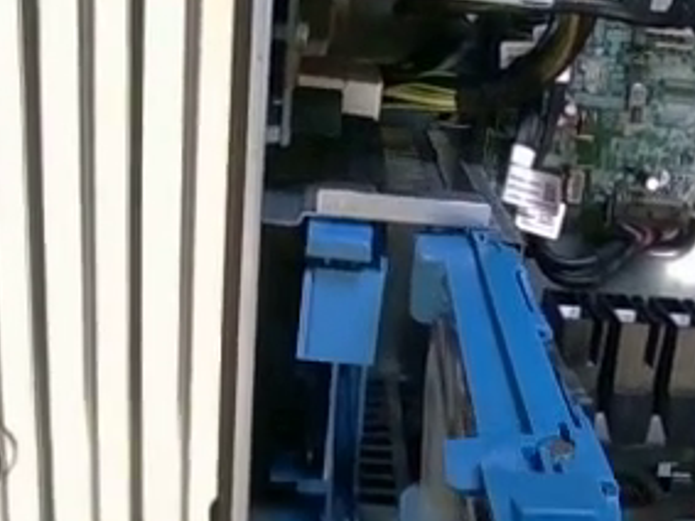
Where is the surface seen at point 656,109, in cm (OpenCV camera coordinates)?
(12.5, -6.1, 38.2)

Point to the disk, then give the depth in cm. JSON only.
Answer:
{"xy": [519, 406], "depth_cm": 15.3}

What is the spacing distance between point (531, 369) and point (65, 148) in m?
0.291

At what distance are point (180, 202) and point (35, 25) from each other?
8.7 cm

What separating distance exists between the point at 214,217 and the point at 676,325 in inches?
7.68

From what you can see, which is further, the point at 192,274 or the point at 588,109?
the point at 192,274

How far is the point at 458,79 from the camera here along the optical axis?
31.7 cm

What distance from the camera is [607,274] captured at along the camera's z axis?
392 millimetres

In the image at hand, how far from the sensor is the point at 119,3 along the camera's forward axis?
0.391 m

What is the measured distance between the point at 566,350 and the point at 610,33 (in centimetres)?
12.9

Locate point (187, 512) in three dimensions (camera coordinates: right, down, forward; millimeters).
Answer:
(-73, 118, 458)

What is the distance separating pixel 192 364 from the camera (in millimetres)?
436

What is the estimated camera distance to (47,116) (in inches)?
15.95

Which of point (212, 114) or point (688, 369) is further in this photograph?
point (212, 114)

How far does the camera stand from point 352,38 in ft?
1.172

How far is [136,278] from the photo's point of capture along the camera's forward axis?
16.74 inches

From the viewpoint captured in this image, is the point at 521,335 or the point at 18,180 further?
the point at 18,180

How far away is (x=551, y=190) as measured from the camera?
0.330 m
